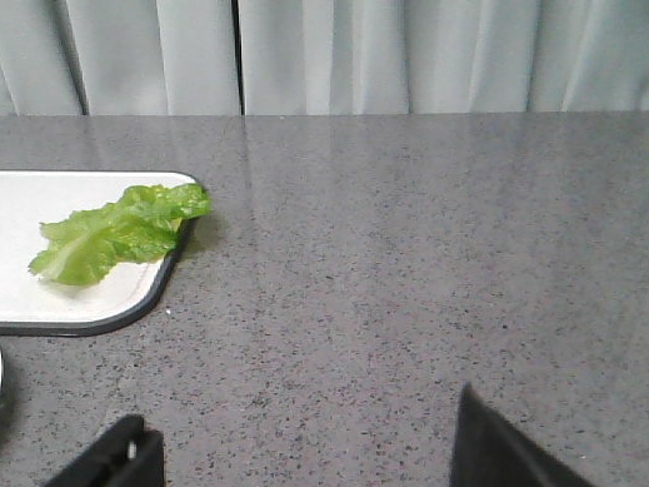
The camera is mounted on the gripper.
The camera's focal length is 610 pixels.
(1) How big is the gap between the gripper tips and the lettuce at (134,230), in mm?
Solution: approximately 391 millimeters
